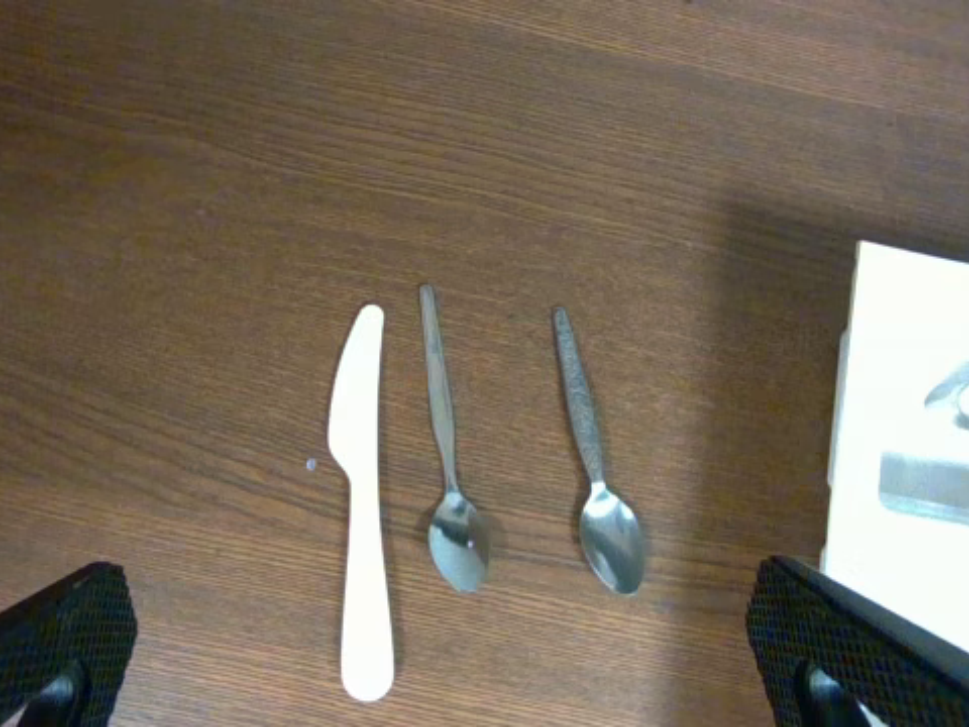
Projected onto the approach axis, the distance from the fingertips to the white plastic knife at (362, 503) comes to 168 mm.
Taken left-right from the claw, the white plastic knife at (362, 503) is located 38 mm left.
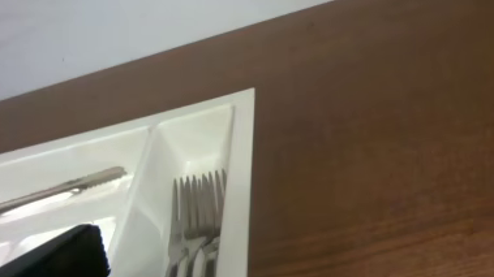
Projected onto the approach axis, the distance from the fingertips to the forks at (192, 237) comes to 170 mm.
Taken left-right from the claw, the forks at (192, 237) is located 84 mm left.
